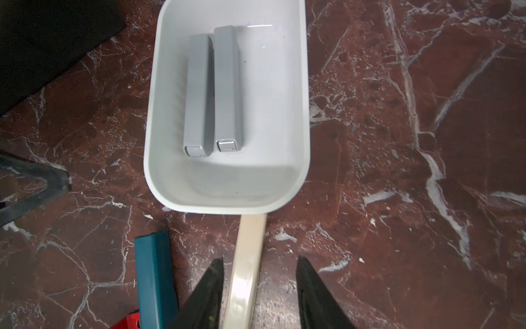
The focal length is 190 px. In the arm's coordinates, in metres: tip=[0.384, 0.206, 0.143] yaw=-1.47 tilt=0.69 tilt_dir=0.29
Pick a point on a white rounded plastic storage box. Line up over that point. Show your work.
White rounded plastic storage box: at (249, 181)
Where the gripper would land: (276, 233)
Offset right in the image ≈ -0.032 m
Offset up in the image ≈ 0.058 m
Image right, in the arm's axes = (cos(yaw), sin(yaw)) = (cos(-1.47), sin(-1.47)) = (0.101, -0.995)
Image up, in the arm's axes = (-sin(yaw), cos(yaw)) = (0.995, 0.101)
Move = offset right * image right + offset up * image up = -0.032 * (0.101, -0.995) + 0.058 * (0.995, 0.101) = (0.054, 0.038) m
Goal = tip + move = (0.384, 0.206) + (0.054, 0.038) = (0.438, 0.244) m
Distance to move = sqrt(0.054^2 + 0.038^2) = 0.066 m
Lined up already (within 0.02 m)? 0.066 >= 0.02, so no
